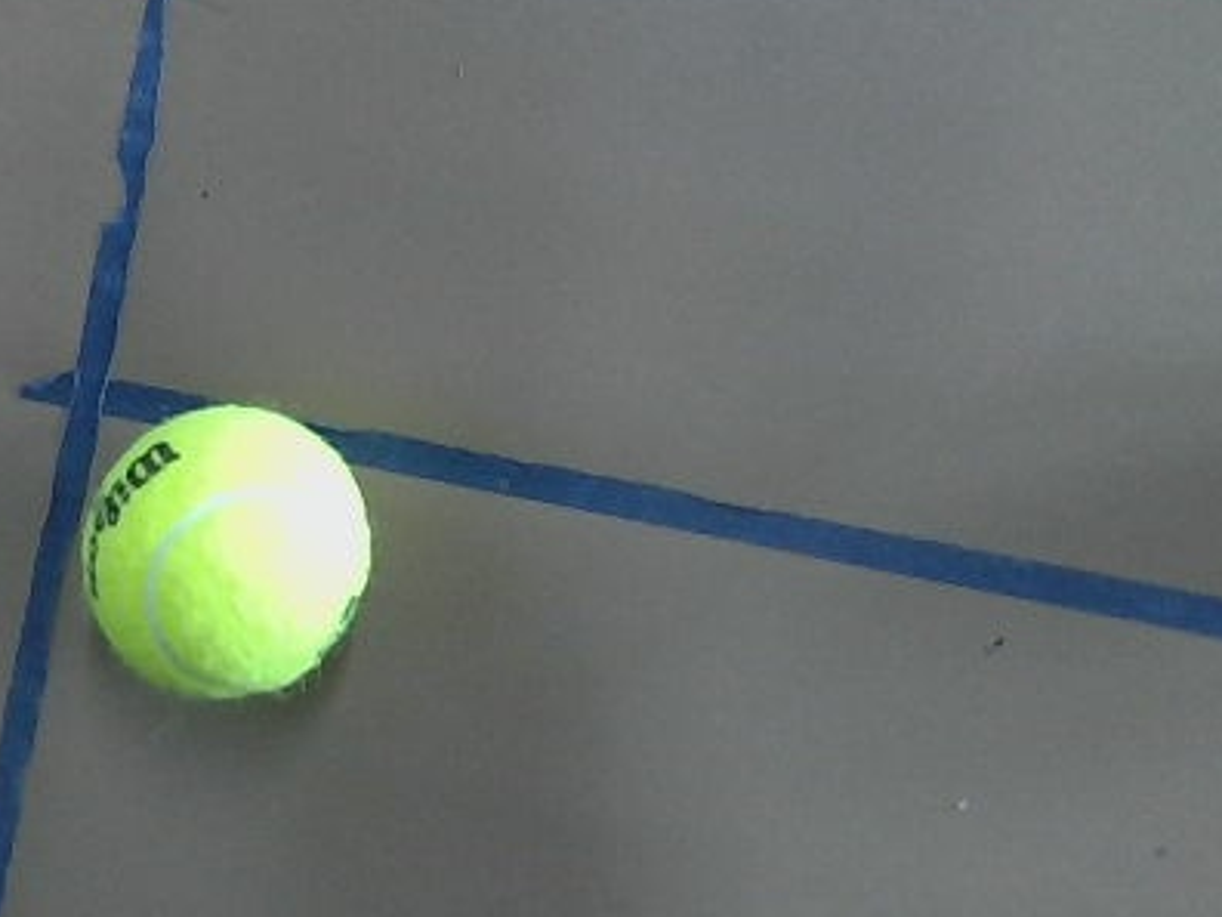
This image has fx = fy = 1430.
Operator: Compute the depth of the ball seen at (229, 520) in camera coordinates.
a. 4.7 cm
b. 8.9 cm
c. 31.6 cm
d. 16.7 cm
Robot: c.
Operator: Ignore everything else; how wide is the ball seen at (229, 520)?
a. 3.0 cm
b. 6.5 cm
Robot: b.
